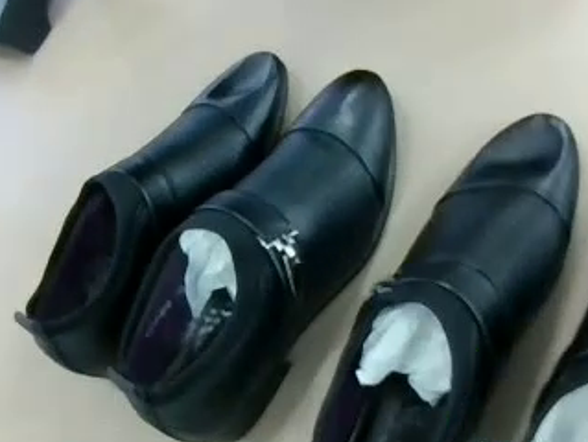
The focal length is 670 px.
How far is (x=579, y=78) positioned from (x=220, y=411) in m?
0.32

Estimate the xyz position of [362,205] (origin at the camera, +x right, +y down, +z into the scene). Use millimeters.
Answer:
(42, -10, 414)

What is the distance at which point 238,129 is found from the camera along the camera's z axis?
468mm

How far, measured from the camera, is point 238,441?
0.41 metres

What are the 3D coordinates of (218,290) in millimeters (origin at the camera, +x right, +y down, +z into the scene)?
(-44, 40, 382)

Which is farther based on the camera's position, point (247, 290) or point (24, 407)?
point (24, 407)

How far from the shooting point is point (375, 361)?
316 millimetres

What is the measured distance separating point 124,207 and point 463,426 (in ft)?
0.79

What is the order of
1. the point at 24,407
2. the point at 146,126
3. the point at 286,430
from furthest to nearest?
the point at 146,126
the point at 24,407
the point at 286,430

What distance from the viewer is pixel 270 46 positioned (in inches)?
21.61

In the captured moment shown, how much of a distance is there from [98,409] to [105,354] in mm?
77

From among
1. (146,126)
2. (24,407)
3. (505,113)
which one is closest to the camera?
(505,113)

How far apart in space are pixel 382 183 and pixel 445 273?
11.8cm

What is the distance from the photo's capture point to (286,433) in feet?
1.32

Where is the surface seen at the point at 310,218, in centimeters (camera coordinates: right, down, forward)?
(1.0, -0.2, 39.0)

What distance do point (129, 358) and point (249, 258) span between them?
0.288ft

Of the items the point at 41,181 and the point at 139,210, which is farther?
the point at 41,181

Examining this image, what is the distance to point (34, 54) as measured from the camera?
0.69 meters

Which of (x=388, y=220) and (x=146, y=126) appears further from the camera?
(x=146, y=126)

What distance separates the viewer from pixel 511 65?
45.1 cm

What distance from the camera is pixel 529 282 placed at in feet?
1.10

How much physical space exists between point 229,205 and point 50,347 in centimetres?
14.9

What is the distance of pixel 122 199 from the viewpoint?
409mm
